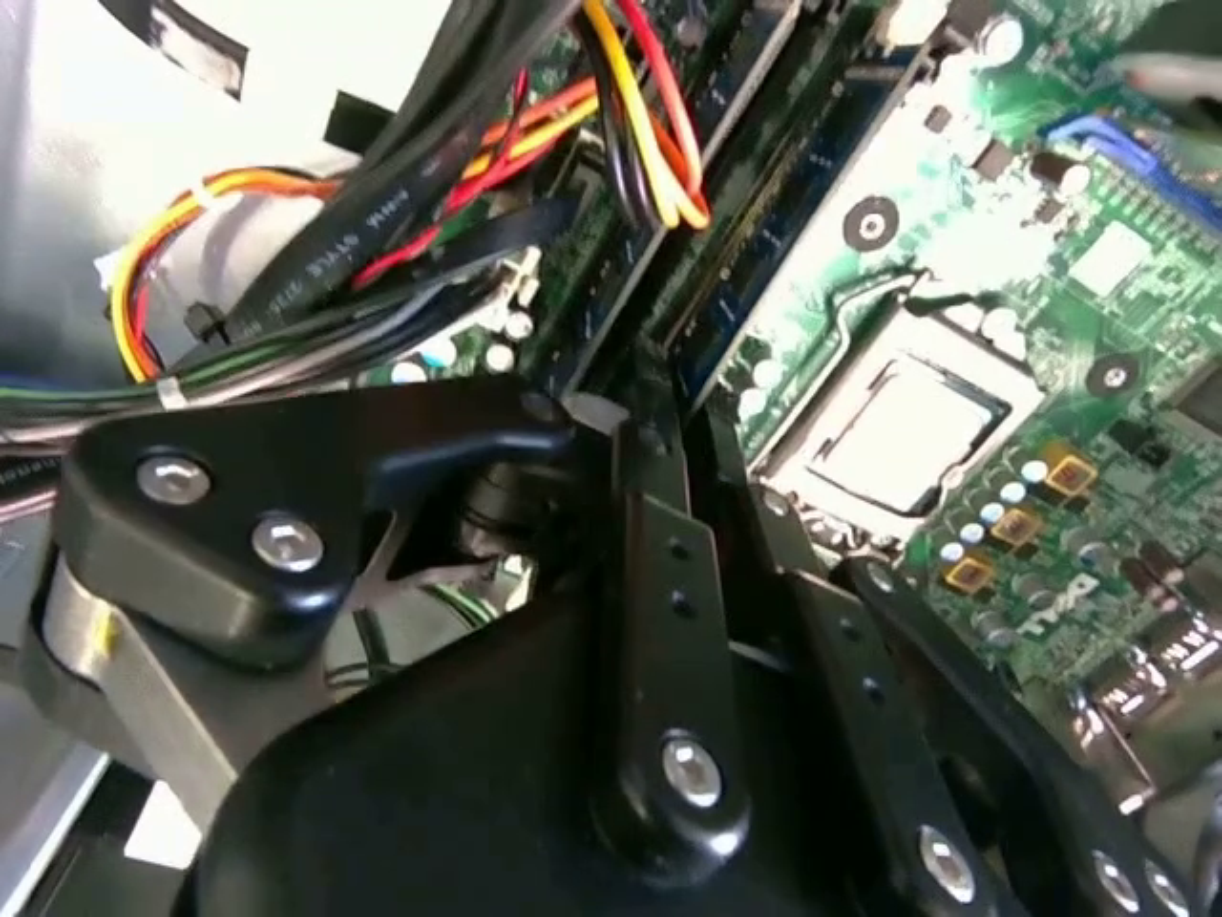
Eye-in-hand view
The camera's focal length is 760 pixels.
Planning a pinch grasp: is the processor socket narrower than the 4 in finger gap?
Yes.

